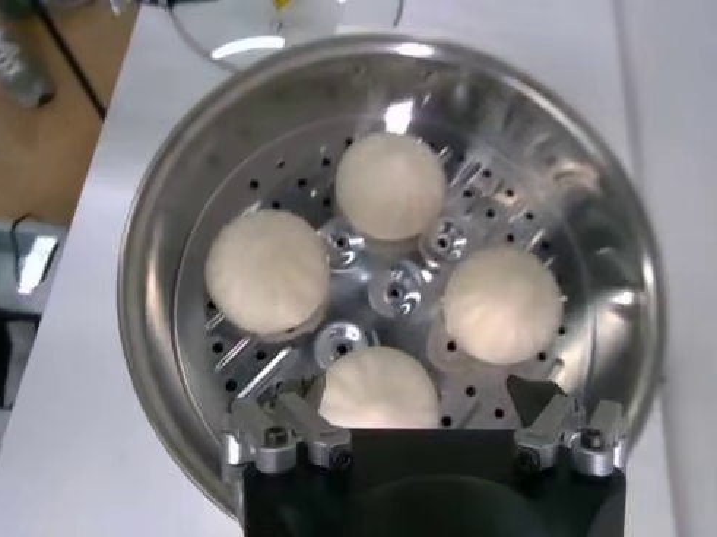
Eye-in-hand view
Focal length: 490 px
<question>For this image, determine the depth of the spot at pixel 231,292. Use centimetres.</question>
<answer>28.6</answer>
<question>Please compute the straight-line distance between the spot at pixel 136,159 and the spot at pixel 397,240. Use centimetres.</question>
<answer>32.9</answer>
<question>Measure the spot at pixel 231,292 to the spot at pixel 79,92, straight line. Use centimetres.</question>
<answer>141.9</answer>
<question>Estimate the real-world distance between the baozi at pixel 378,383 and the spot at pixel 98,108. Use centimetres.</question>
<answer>128.4</answer>
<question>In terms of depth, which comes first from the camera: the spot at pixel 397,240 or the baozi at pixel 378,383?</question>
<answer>baozi at pixel 378,383</answer>
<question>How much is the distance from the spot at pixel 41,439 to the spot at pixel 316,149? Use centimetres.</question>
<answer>33.4</answer>
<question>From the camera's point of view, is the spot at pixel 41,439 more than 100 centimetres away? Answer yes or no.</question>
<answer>no</answer>
